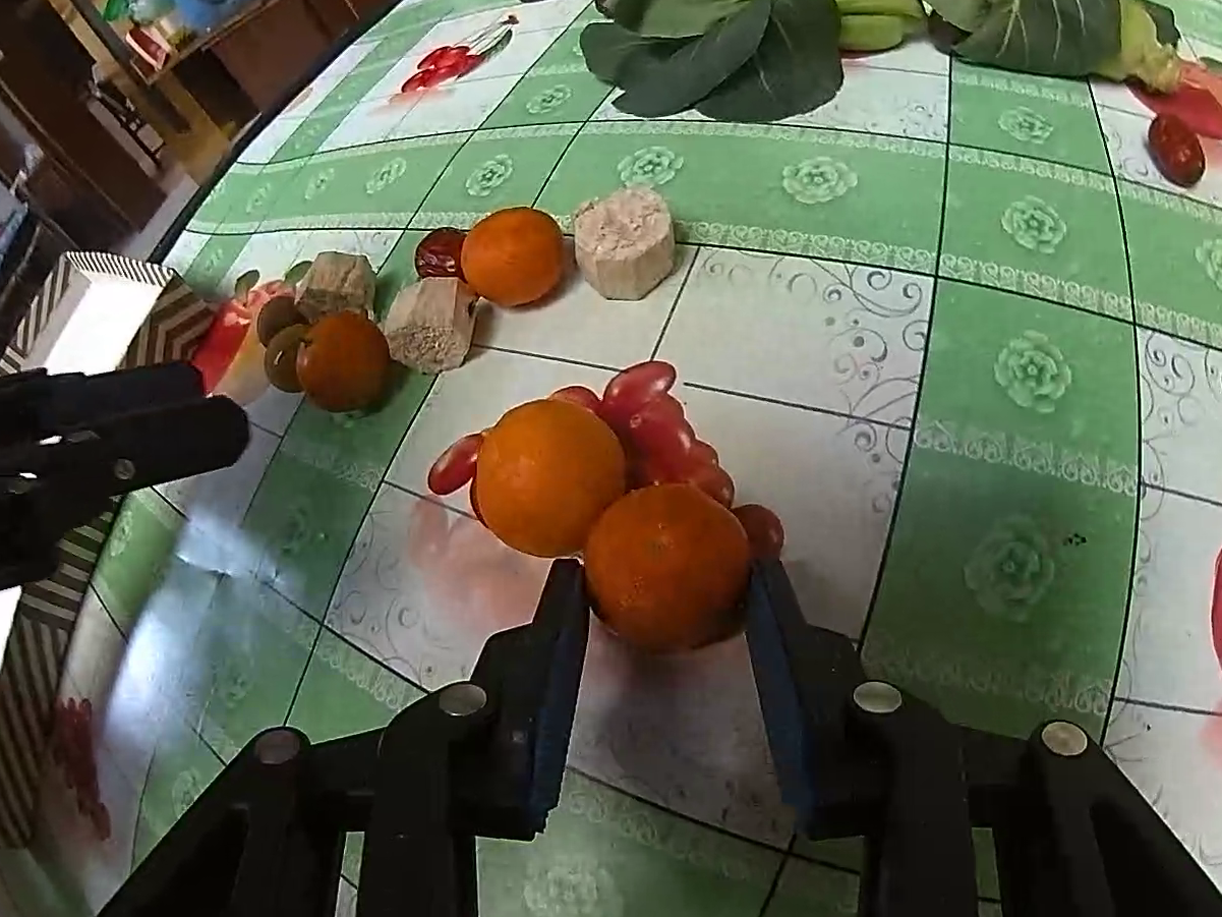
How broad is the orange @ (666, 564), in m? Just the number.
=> 0.031
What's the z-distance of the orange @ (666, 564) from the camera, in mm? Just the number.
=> 110
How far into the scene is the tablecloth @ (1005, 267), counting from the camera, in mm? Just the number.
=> 148
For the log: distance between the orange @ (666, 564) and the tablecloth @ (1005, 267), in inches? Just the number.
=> 4.8
